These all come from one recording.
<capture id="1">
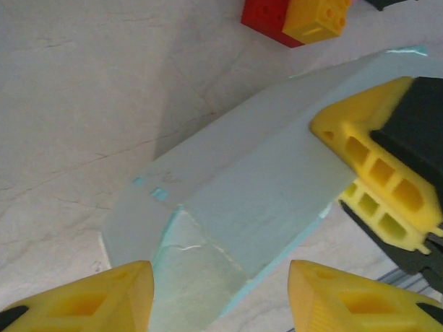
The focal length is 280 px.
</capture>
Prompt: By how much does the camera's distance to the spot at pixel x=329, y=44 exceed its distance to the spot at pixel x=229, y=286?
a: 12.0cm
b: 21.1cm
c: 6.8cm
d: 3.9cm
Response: b

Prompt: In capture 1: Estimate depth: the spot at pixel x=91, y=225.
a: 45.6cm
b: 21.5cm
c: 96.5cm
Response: b

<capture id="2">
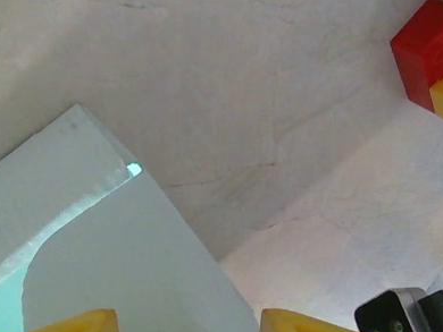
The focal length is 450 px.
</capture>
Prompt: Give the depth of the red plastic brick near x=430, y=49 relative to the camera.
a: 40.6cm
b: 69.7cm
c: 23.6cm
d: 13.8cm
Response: c

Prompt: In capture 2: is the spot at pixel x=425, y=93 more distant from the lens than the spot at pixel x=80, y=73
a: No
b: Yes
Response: b

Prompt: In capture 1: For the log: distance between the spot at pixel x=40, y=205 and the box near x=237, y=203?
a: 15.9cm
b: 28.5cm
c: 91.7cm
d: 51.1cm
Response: a

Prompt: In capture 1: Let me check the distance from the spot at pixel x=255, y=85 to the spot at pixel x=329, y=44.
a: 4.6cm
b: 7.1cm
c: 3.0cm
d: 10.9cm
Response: d

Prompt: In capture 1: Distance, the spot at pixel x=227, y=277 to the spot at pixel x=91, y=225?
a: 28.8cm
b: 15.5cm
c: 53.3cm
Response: b

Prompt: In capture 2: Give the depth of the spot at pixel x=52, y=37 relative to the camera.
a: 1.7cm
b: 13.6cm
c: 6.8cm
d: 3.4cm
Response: b

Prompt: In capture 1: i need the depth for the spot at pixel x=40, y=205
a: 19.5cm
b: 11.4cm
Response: a

